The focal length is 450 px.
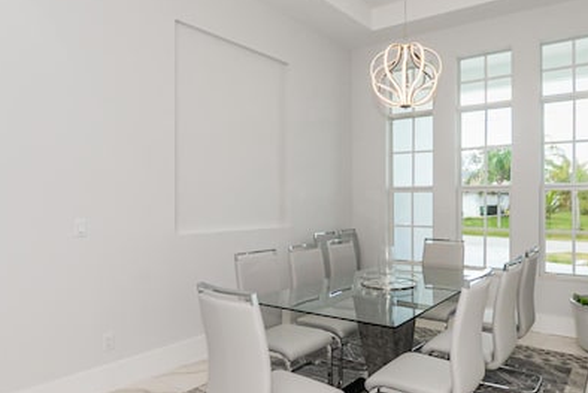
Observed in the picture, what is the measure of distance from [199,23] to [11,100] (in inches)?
62.6

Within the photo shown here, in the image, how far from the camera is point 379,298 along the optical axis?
2.75 meters

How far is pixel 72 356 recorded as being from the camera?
3.06 m

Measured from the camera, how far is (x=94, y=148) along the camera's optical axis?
3183mm

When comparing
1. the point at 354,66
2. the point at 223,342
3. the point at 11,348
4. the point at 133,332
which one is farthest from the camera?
the point at 354,66

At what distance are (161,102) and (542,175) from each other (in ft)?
11.7

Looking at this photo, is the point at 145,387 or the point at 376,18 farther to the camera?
the point at 376,18

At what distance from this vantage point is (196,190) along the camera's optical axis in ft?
12.7

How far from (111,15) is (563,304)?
451cm

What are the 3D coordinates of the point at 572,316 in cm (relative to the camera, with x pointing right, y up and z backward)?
(263, -113, -397)

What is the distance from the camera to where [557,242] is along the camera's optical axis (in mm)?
4149

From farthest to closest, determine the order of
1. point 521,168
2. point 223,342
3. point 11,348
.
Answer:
1. point 521,168
2. point 11,348
3. point 223,342

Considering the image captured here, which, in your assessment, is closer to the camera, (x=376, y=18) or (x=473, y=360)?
(x=473, y=360)

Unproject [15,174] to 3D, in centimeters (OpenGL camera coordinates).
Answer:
(-161, 13, -284)

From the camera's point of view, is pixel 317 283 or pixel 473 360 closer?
pixel 473 360

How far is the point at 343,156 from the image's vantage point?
5.44m

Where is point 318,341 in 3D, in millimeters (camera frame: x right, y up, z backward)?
(166, -912, -2818)

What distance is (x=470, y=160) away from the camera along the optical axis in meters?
4.74

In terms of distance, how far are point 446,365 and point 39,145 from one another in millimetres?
2704

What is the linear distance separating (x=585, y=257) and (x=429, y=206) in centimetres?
168

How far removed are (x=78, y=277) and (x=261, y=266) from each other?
118cm

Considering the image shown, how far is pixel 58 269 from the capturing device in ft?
9.89

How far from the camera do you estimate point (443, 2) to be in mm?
4437
